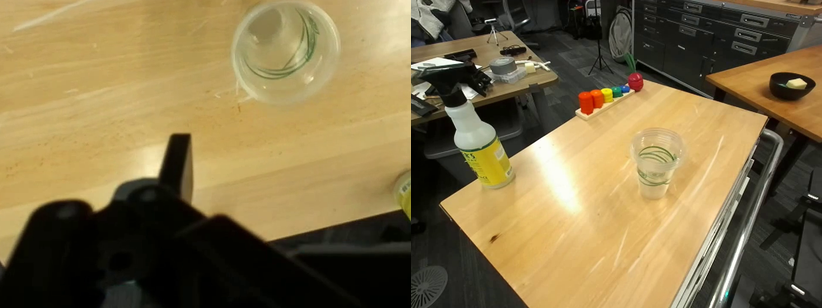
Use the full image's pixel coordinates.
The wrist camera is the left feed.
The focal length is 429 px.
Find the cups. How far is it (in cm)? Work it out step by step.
Pixel: (285, 53)
Edge pixels: (230, 52), (339, 52)
Apparent size = 339 - 230 = 109 px
Physical size: about 11.9 cm
Depth = focal length * physical size / apparent size = 429 * 11.9 / 109 = 46.8 cm
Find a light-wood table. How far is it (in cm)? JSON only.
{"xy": [99, 68], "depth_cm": 48.9}
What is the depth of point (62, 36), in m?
0.47
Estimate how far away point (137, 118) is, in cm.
52.4
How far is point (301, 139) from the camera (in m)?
0.56
